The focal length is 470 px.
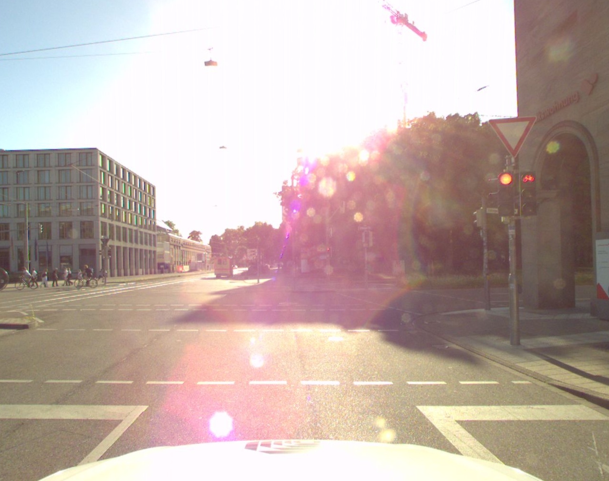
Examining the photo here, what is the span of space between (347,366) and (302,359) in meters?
0.93

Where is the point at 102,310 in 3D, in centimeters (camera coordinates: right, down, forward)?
(-713, 244, 1578)

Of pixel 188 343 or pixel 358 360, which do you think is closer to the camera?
pixel 358 360

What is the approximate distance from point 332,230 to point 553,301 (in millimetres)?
31460

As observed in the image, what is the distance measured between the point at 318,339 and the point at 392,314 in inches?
215

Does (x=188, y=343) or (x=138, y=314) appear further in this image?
(x=138, y=314)

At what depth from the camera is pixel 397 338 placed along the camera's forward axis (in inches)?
395

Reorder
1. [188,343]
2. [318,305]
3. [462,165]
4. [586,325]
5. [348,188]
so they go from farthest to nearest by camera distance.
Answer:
[348,188], [462,165], [318,305], [586,325], [188,343]

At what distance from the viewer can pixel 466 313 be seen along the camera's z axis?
1421 centimetres

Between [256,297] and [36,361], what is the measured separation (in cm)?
1474

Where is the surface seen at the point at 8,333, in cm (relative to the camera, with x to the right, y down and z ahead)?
(-686, 212, 1022)

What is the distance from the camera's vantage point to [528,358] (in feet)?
25.0

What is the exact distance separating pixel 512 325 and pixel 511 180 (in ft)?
12.6

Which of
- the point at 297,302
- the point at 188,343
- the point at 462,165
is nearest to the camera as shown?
the point at 188,343

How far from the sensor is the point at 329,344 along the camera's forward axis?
9.20m

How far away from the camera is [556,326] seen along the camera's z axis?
1030cm

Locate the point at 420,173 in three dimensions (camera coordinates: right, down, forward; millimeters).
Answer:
(10273, -5944, 43483)

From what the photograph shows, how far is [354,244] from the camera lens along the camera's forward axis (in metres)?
44.8

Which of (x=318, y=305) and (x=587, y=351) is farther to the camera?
(x=318, y=305)

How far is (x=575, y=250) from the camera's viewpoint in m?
14.3

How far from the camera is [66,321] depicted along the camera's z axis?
12.7 meters

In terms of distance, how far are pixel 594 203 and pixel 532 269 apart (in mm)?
3303

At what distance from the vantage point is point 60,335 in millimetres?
10086
